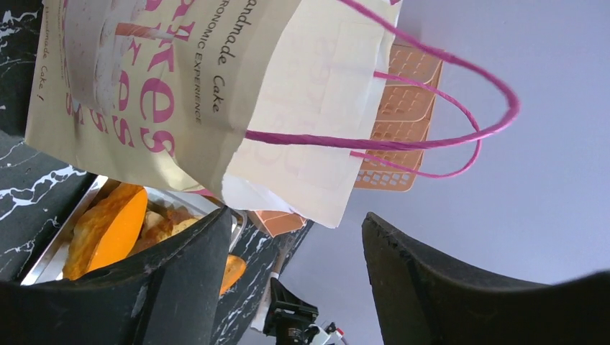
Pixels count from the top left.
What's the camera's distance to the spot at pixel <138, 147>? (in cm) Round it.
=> 19 cm
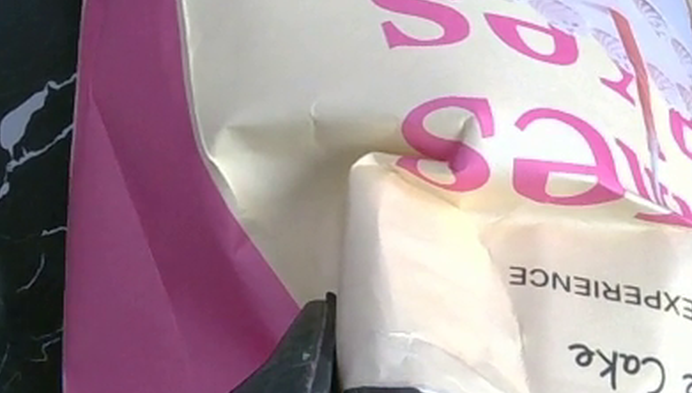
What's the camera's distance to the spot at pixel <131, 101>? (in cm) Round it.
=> 17 cm
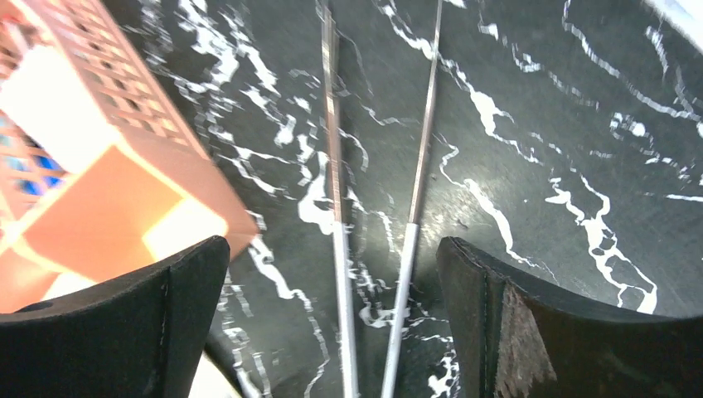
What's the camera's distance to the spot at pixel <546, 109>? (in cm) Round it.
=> 22 cm
